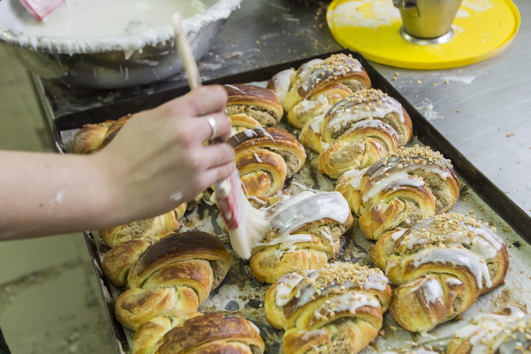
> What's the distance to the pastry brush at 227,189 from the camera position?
61.1 centimetres
